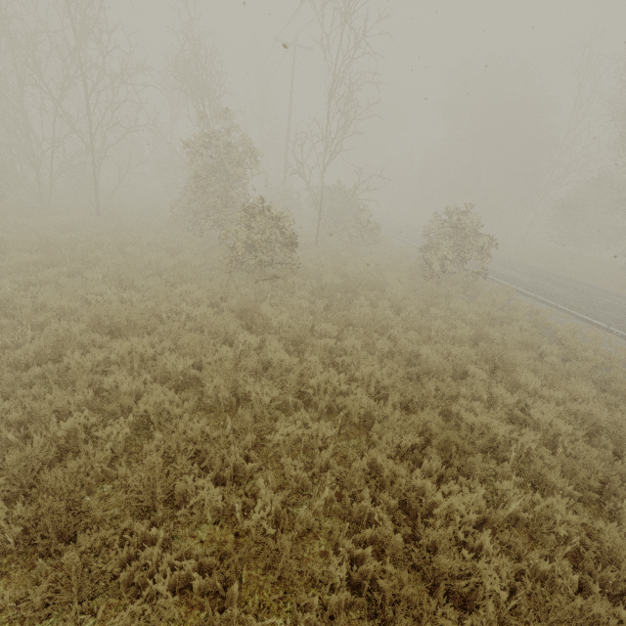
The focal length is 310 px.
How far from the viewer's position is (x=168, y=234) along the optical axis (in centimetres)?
1327

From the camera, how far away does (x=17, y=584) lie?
287 centimetres

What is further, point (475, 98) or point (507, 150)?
point (475, 98)

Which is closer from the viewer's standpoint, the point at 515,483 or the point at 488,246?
the point at 515,483

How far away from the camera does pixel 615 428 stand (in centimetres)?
550

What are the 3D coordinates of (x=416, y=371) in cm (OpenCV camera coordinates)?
(218, 123, 660)

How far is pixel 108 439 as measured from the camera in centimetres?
424

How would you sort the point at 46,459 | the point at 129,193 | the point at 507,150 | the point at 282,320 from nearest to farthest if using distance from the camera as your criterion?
the point at 46,459, the point at 282,320, the point at 129,193, the point at 507,150

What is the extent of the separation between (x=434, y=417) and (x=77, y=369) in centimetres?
599

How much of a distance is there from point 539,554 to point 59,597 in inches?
192

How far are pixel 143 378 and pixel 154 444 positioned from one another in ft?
4.91

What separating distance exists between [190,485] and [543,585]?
413 centimetres

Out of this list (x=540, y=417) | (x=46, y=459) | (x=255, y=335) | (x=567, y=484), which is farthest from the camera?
(x=255, y=335)

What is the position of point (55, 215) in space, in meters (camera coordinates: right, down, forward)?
(-11.07, -4.18, 13.45)

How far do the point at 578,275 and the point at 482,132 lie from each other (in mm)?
19009

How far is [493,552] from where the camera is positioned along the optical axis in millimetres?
3467

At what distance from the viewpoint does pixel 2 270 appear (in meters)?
8.26

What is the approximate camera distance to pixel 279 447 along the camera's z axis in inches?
176

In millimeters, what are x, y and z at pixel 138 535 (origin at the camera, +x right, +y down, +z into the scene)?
(-1779, 2268, 3189)

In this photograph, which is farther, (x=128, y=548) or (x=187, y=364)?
(x=187, y=364)

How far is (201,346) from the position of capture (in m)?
6.29

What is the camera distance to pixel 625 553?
3426mm
